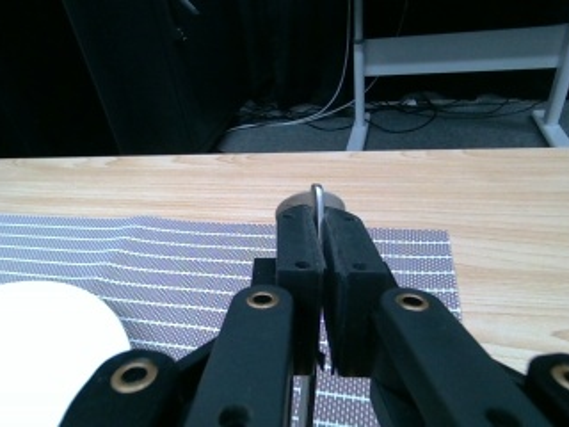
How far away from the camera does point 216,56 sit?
1.643 metres

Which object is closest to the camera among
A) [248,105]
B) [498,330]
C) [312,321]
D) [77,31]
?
[312,321]

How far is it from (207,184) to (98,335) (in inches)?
6.28

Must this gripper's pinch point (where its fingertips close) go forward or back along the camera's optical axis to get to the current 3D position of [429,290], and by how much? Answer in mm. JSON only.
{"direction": "forward", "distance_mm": 93}

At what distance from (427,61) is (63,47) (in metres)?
1.248

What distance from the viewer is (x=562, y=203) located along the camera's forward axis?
246 millimetres

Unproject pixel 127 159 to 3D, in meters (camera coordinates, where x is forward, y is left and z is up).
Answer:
(0.387, 0.158, 0.055)

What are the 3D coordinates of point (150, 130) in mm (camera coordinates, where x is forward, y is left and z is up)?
(1428, 498, 307)

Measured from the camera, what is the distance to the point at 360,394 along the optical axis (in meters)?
0.167

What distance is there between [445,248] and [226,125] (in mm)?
1693

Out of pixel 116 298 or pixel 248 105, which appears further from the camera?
pixel 248 105

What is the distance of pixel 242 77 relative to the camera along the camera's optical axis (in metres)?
1.931

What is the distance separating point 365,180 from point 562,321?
0.510 ft

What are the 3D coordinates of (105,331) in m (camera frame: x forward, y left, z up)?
(0.195, 0.091, -0.060)

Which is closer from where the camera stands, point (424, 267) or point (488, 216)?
point (424, 267)

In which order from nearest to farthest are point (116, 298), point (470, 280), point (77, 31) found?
point (470, 280)
point (116, 298)
point (77, 31)

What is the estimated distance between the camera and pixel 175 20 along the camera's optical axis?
129.4 centimetres

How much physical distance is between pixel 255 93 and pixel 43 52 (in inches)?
39.60

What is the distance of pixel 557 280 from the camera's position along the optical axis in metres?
0.200

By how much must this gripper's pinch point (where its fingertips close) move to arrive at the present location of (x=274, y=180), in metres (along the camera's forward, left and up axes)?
(0.205, 0.016, 0.033)

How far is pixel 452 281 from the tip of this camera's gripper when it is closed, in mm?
129

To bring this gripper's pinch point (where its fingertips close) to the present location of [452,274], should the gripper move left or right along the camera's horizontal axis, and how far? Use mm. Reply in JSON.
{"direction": "right", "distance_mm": 84}

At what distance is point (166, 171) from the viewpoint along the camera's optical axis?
0.355 metres

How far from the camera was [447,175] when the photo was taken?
288mm

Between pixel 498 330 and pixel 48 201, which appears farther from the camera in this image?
pixel 48 201

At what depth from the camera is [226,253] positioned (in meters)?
0.253

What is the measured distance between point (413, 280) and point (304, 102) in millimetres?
1808
